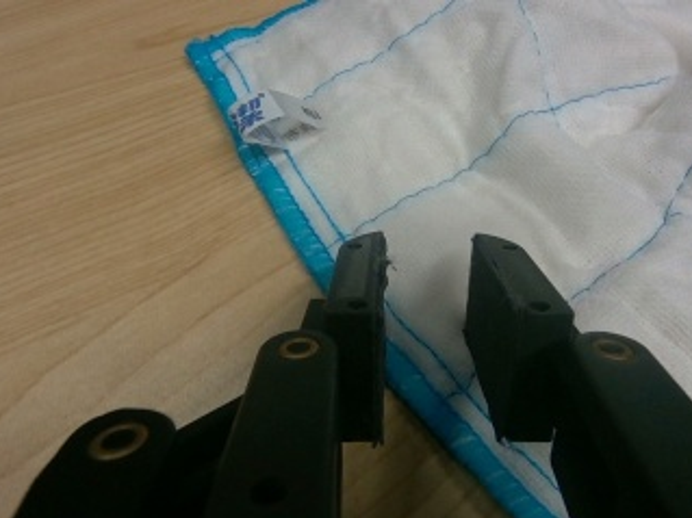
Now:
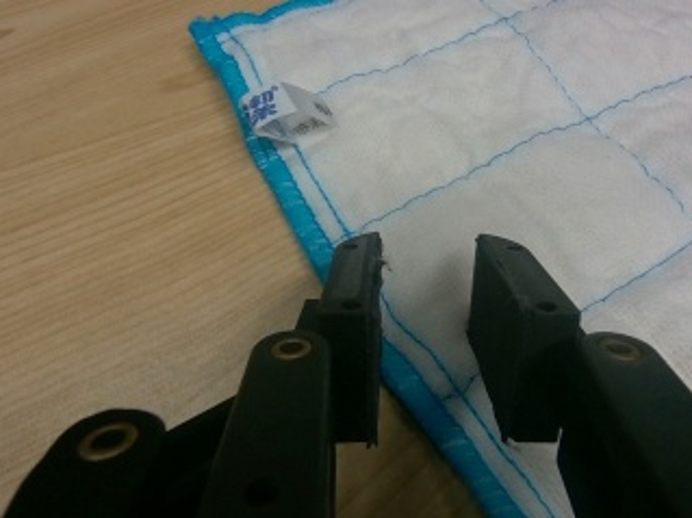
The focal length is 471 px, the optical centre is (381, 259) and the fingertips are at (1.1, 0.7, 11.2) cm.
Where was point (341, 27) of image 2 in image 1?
[323, 24]
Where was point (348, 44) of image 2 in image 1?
[329, 40]
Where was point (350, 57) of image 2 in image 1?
[331, 51]
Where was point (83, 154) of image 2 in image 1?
[60, 100]
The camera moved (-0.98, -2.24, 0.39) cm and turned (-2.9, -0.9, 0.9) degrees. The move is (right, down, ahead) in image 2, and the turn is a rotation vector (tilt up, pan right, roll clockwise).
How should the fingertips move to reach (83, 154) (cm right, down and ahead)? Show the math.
Match in image 1: (60, 100)
Lens distortion: small
With the camera's turn undone = (60, 100) rotated by (2.9, 0.9, -0.9) degrees = (62, 80)
Disparity in y = 80 − 154 = -74 px
Pixels from centre = 80 − 259 = -179 px
Depth = (focal length × move down − pixels from centre × move ahead) / disparity = (471 × (-2.24) − (-179) × 0.39) / (-74) = (-1055.04 − (-69.81)) / (-74) = -985.23 / (-74) = 13.3 cm
Right of the camera = (x − centre x) × depth / focal length = (83 − 381) × 13.3 / 471 = -8.4 cm
Down from the camera = (y − centre y) × depth / focal length = (154 − 259) × 13.3 / 471 = -3.0 cm
From the fingertips = (right, down, depth) − fingertips = (-8.4, -3.0, 13.3) − (1.1, 0.7, 11.2) = (-9.5, -3.7, 2.1) cm
Between the fingers? no
